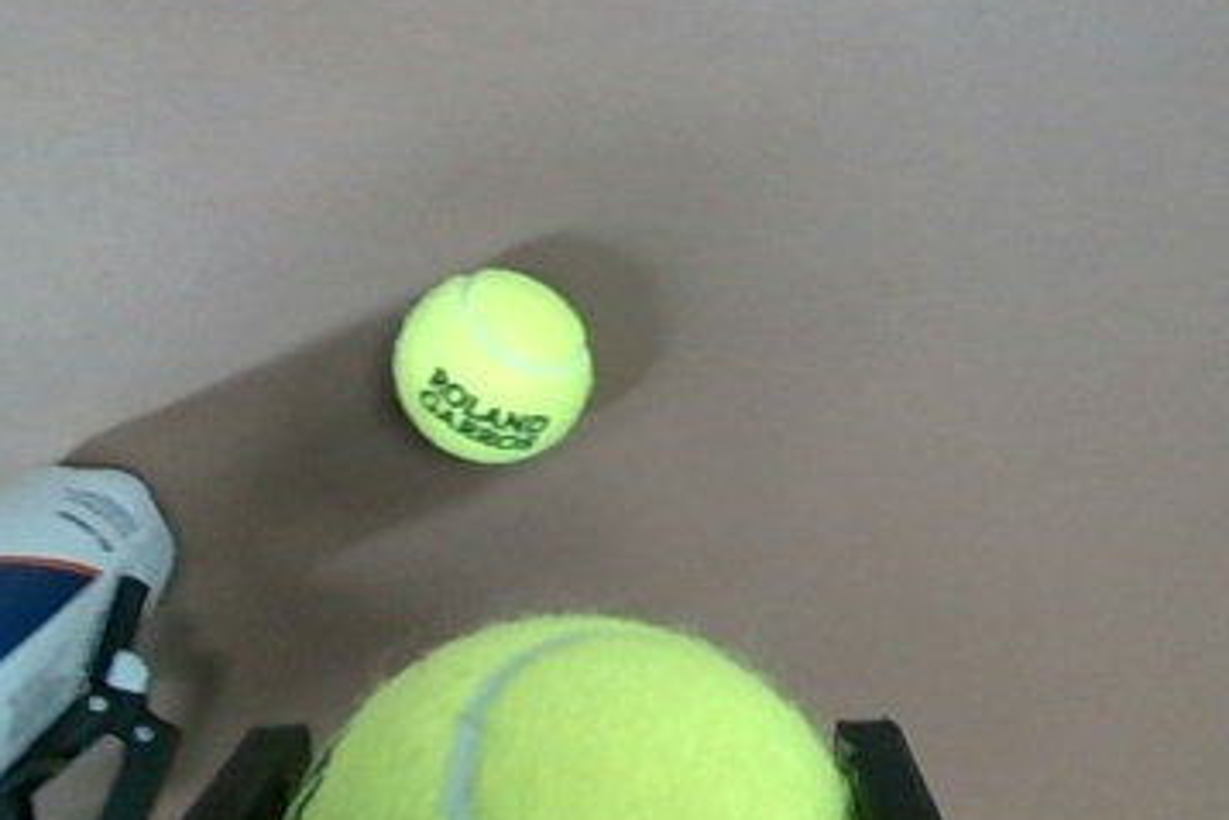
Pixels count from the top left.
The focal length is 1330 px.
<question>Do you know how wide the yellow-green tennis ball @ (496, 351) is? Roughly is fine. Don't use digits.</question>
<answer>seven centimetres</answer>
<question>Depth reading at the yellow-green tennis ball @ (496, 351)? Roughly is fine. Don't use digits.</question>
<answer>forty-four centimetres</answer>
